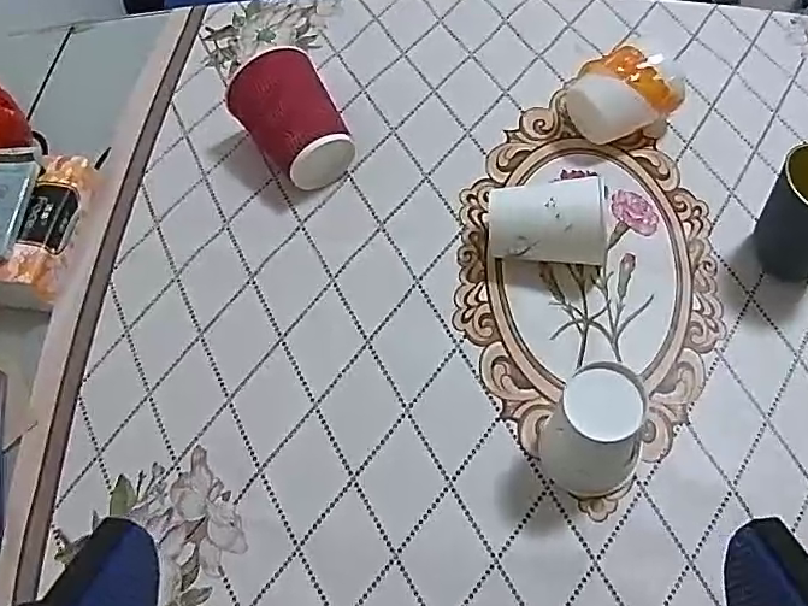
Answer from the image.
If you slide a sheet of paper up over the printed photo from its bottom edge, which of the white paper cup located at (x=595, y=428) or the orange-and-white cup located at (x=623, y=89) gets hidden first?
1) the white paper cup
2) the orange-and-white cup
1
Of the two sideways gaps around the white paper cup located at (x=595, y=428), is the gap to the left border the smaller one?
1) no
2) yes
1
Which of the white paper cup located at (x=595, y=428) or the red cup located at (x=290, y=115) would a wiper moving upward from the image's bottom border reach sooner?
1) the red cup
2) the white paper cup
2
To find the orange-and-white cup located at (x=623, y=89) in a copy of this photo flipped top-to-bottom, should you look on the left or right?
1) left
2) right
2
